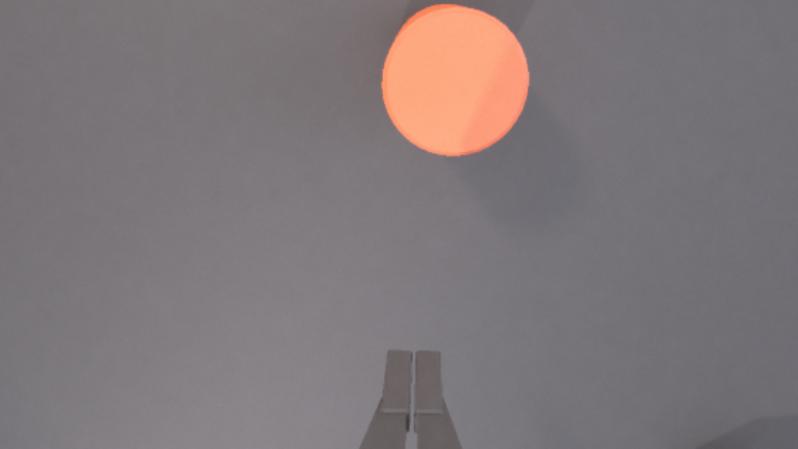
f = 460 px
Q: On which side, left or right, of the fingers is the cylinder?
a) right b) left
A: a
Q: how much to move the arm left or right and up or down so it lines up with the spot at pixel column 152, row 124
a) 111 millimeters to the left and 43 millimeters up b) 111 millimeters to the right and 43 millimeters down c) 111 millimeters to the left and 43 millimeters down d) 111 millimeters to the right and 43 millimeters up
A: a
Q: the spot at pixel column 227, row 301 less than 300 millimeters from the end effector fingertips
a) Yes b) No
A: a
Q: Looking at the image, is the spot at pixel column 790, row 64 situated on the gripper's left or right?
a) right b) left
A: a
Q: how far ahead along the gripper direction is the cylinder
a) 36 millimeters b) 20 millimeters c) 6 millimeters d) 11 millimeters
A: a
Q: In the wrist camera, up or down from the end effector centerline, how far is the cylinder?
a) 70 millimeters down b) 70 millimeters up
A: b
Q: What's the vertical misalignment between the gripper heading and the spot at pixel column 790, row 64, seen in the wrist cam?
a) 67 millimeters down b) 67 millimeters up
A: b
